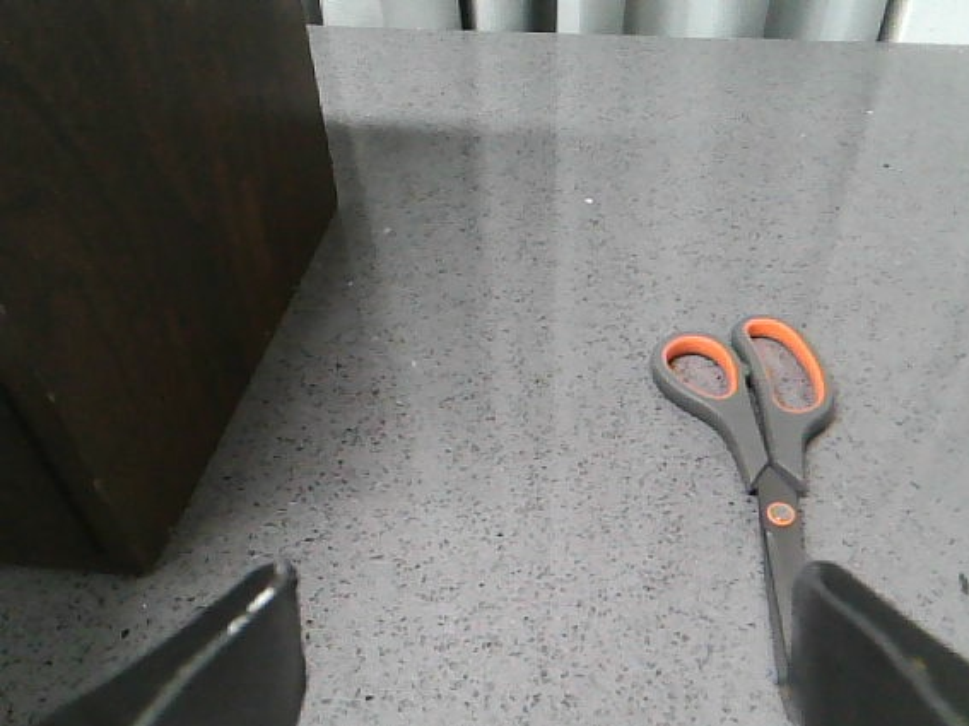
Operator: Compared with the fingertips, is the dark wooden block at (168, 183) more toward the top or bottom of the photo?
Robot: top
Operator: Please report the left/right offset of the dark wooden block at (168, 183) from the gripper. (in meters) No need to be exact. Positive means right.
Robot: -0.13
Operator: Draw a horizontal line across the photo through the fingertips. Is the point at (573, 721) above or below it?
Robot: below
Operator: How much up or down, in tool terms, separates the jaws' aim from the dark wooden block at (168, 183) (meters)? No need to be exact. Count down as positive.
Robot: -0.04
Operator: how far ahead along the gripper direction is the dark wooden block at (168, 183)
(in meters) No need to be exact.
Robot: 0.20
